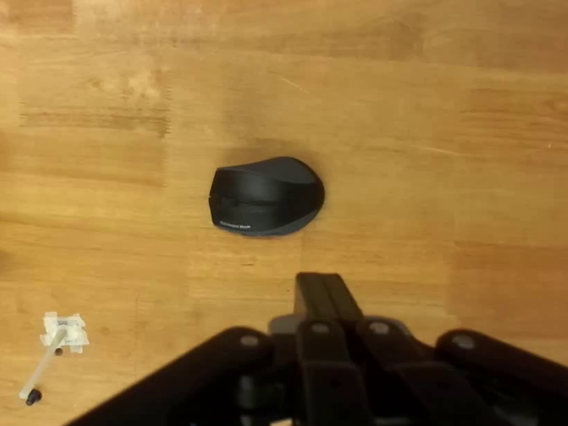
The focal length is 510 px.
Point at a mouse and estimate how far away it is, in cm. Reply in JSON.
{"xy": [266, 192], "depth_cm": 43.5}
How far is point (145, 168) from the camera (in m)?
0.465
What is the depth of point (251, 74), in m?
0.438
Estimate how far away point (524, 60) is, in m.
0.429
